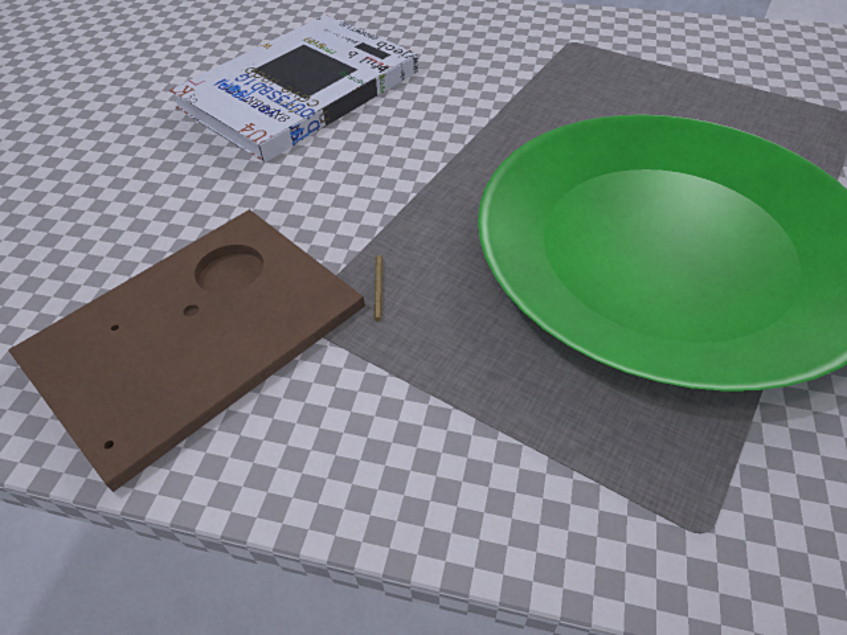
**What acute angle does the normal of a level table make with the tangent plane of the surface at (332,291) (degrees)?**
90 degrees

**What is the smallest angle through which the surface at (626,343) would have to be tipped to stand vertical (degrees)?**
68 degrees

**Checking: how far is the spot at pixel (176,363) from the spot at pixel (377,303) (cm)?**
12.3 cm

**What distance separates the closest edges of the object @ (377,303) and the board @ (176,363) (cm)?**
0.6 cm

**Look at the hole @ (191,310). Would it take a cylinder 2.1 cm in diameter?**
no

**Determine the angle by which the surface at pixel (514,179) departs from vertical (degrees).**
67 degrees

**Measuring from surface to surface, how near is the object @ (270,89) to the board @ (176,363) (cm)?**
6.8 cm

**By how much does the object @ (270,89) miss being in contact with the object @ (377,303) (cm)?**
14.7 cm

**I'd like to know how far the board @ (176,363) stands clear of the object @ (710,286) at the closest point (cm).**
8.0 cm

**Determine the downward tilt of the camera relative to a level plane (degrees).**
50 degrees

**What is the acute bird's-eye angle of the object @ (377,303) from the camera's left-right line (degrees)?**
88 degrees

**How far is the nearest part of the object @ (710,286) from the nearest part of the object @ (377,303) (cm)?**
6.7 cm

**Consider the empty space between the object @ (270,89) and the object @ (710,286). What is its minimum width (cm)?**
16.0 cm

